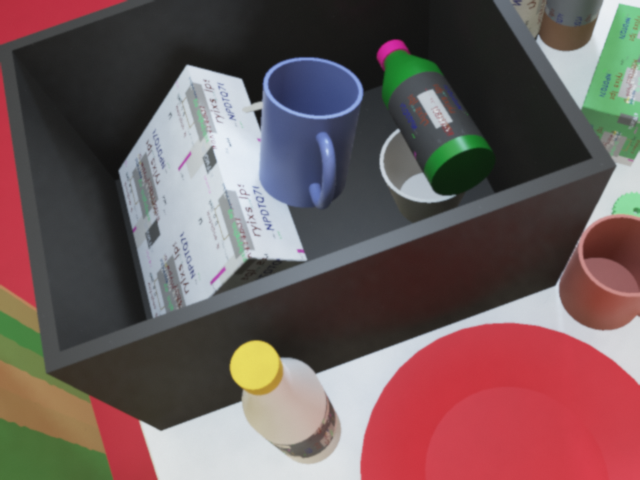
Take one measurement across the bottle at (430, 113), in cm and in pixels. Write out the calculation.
Actual size ≈ 5.7 cm
Endpoints: (401, 132), (457, 97)
Size in the image = √((457 − 401)² + (132 − 97)²) = 66 px
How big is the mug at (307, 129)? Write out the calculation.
Actual size ≈ 12.1 cm
Endpoints: (298, 206), (316, 59)
Size in the image = √((316 − 298)² + (206 − 59)²) = 148 px
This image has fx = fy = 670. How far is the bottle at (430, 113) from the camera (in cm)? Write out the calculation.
Distance from the camera = focal length × actual size ÷ size in the image = 670 × 5.7 ÷ 66 = 57.9 cm
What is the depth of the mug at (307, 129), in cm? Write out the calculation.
Distance from the camera = focal length × actual size ÷ size in the image = 670 × 12.1 ÷ 148 = 54.8 cm
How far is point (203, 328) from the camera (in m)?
0.46
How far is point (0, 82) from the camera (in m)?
1.69
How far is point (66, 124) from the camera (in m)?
0.65
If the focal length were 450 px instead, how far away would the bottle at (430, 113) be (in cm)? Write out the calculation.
Distance from the camera = focal length × actual size ÷ size in the image = 450 × 5.7 ÷ 66 = 38.9 cm
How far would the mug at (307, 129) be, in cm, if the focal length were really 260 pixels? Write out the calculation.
Distance from the camera = focal length × actual size ÷ size in the image = 260 × 12.1 ÷ 148 = 21.3 cm
